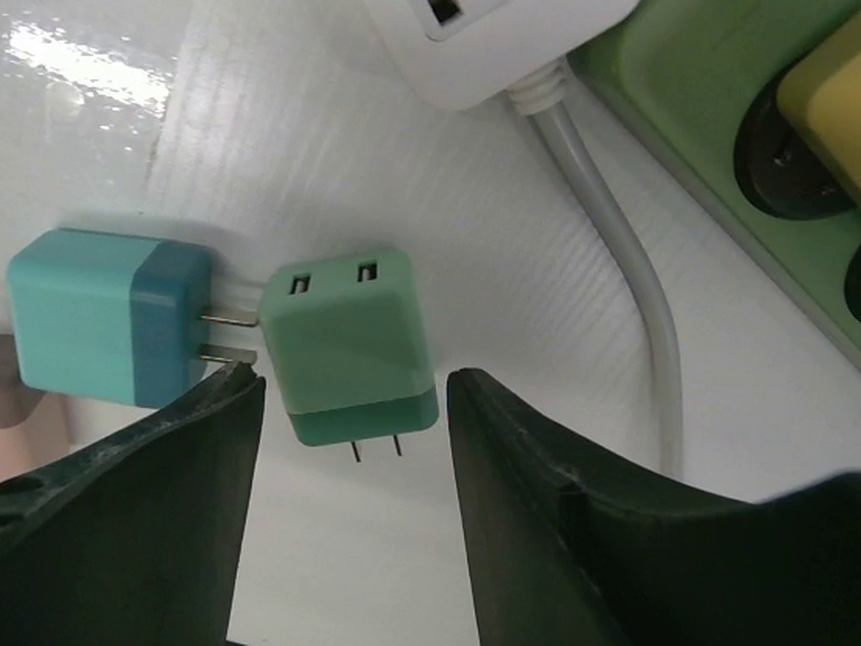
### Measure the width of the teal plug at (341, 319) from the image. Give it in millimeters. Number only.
39

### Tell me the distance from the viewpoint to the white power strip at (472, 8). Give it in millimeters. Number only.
110

